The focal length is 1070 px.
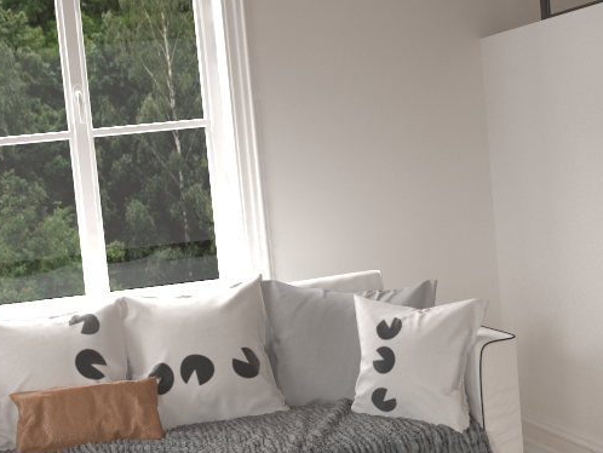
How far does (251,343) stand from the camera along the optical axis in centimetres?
313

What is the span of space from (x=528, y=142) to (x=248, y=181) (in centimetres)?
98

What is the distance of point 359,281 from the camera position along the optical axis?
3446 mm

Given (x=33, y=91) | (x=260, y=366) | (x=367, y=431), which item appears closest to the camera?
(x=367, y=431)

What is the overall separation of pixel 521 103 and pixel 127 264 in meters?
1.52

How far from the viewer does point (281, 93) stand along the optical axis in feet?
12.8

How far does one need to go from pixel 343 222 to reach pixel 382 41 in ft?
2.21

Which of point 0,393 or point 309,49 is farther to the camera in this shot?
point 309,49

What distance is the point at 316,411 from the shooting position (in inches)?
122

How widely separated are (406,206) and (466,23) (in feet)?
2.35

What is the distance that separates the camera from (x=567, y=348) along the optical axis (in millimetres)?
3752

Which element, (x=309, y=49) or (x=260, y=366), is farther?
(x=309, y=49)

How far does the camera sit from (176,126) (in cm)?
397

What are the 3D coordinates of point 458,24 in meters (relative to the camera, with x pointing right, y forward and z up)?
(0.57, 4.08, 0.75)

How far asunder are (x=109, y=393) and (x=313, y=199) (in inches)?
51.3

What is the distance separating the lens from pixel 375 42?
3.99 metres

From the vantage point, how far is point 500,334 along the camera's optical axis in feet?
9.64

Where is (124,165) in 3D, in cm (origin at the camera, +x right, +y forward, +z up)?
(-66, 394, 23)

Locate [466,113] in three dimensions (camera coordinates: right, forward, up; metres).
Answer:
(0.61, 4.11, 0.42)

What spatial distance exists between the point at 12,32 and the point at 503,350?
2.08m

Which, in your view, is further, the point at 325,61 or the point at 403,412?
the point at 325,61

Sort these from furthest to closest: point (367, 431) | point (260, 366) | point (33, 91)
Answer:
point (33, 91), point (260, 366), point (367, 431)

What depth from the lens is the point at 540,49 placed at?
3.72m
